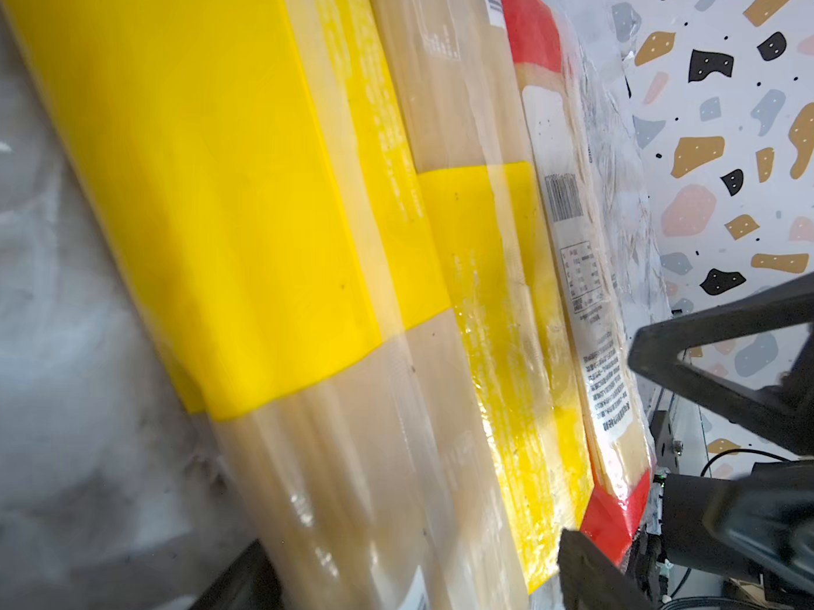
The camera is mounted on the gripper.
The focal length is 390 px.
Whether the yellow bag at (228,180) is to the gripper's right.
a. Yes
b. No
b
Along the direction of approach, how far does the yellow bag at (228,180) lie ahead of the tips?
0.010 m
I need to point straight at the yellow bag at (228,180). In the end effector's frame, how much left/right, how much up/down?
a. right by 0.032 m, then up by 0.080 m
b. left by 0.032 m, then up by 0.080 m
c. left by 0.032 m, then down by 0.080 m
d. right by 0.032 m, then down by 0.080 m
b
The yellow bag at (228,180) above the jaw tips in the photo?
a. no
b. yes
b
